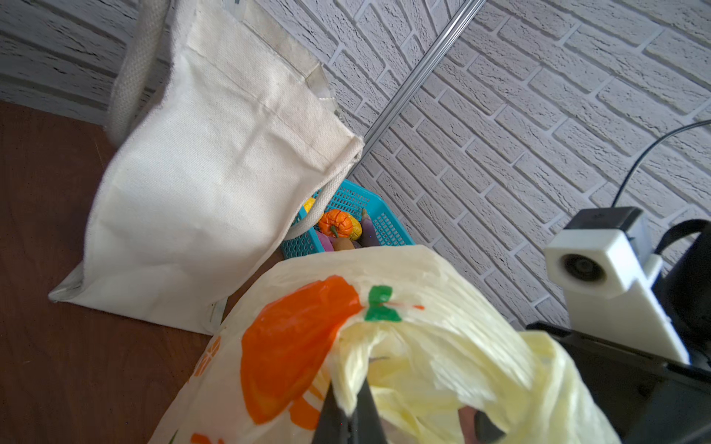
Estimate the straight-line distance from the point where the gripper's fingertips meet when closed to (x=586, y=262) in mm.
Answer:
156

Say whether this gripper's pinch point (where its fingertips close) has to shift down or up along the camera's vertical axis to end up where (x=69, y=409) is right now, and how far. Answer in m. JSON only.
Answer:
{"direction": "down", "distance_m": 0.068}

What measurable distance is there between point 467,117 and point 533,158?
194 mm

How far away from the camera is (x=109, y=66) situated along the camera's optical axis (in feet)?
1.151

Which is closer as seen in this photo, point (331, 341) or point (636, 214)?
point (331, 341)

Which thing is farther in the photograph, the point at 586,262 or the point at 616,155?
the point at 616,155

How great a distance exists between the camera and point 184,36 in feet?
0.435

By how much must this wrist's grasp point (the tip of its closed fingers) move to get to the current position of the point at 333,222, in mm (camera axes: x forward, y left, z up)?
(444, 34, 69)

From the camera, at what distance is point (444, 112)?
0.710 meters

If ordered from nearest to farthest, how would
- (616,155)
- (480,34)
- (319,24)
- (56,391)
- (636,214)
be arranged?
(636,214)
(56,391)
(319,24)
(616,155)
(480,34)

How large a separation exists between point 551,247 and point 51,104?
1.941ft

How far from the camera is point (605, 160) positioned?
535 mm

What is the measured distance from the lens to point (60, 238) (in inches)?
9.56

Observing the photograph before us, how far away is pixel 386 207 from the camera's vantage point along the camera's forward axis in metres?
0.680

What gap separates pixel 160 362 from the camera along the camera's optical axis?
229 mm

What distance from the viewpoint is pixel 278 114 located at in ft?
0.568

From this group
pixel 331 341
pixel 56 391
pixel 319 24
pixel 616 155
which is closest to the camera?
pixel 331 341

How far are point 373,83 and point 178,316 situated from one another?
665 millimetres

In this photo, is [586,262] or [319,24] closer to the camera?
[586,262]

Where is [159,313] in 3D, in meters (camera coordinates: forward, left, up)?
(0.243, 0.185, -0.075)

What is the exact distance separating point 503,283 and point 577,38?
0.545m

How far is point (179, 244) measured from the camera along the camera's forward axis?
0.676 feet

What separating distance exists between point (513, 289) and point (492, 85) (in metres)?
0.493

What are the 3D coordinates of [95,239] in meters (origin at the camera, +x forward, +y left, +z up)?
(0.183, 0.186, -0.006)

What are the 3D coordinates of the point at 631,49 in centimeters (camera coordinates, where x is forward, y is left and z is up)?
(50.8, -57.3, 34.7)

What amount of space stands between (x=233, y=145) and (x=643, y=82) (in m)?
0.778

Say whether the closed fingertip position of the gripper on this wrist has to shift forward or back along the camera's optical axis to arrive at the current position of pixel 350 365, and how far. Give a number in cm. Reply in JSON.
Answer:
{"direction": "back", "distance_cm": 2.4}
